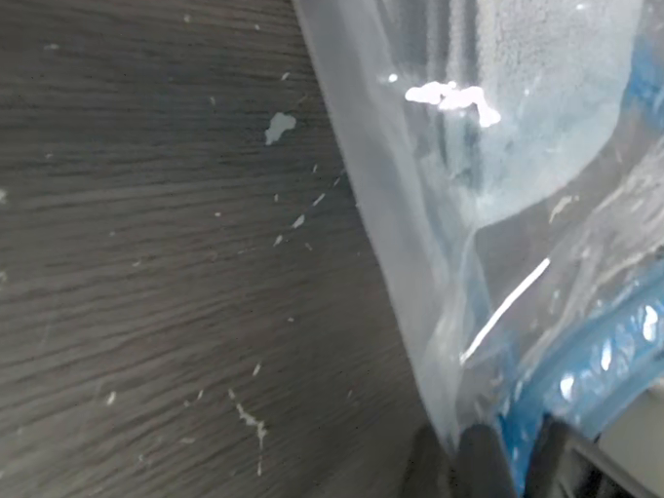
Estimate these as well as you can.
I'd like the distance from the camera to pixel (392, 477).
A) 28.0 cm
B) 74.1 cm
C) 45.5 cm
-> A
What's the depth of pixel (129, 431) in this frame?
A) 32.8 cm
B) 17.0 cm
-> B
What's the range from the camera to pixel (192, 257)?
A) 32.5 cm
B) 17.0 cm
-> B
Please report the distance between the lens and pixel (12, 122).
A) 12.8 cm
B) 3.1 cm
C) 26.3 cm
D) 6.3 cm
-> A
